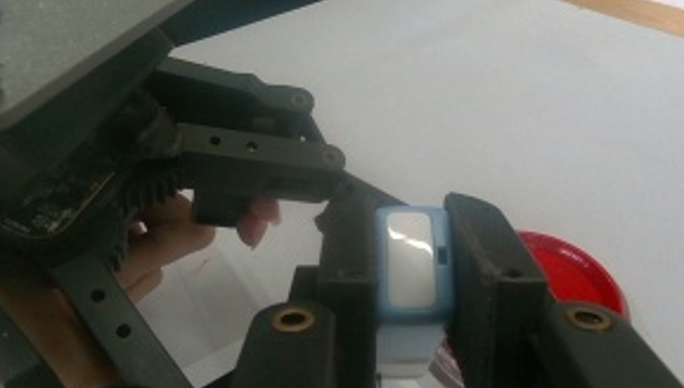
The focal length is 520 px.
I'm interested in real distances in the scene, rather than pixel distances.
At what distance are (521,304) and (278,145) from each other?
9.2 cm

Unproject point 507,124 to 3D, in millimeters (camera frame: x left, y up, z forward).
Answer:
(-104, 44, 320)

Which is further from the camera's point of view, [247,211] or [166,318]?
[166,318]

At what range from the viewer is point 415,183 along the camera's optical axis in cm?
28.7

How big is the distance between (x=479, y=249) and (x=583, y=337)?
2.0 centimetres

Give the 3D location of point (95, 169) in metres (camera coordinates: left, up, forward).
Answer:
(0.060, 0.006, 0.128)

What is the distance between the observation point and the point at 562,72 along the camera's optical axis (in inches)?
14.18

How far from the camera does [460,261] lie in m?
0.084

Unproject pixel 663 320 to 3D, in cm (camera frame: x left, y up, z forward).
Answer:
(-13.0, -5.1, 19.9)

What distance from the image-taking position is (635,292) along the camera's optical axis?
0.211 m

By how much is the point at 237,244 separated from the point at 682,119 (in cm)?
27.0

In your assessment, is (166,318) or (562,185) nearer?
(166,318)

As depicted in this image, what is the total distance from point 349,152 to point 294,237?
7.6 centimetres

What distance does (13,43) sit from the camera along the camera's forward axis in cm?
8.7

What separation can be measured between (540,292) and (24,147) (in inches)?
4.15

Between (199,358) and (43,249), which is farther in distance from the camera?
(199,358)

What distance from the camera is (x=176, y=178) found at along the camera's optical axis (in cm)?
14.0

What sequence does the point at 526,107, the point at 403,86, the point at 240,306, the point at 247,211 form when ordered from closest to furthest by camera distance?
1. the point at 247,211
2. the point at 240,306
3. the point at 526,107
4. the point at 403,86

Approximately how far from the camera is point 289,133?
161 mm

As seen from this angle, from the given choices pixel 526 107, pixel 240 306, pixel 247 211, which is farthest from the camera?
pixel 526 107

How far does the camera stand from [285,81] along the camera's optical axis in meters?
0.403

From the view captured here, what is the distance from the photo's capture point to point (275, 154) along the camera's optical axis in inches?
5.66

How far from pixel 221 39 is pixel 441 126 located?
0.253 m
